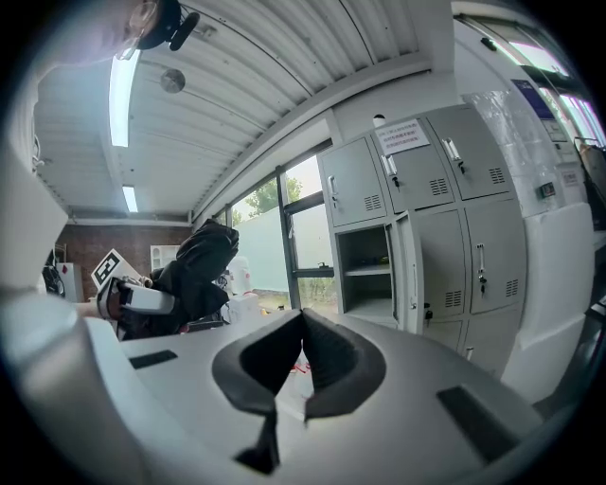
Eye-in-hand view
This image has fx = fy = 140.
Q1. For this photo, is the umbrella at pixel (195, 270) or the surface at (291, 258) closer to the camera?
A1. I'd say the umbrella at pixel (195, 270).

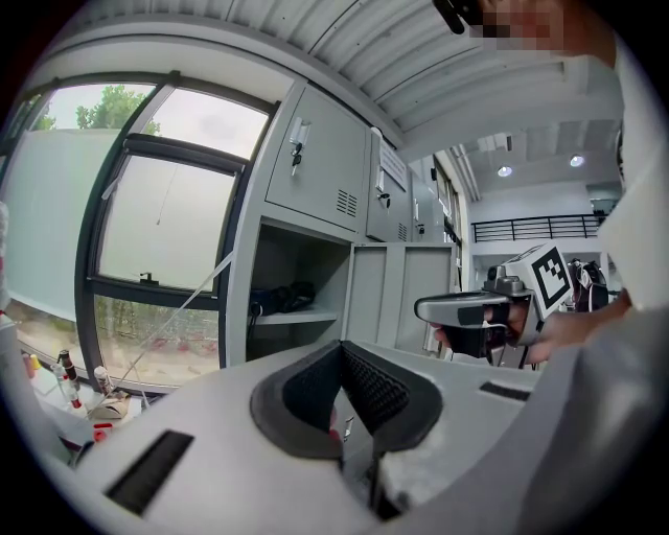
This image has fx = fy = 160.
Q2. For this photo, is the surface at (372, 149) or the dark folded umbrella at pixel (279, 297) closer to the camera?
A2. I'd say the dark folded umbrella at pixel (279, 297).

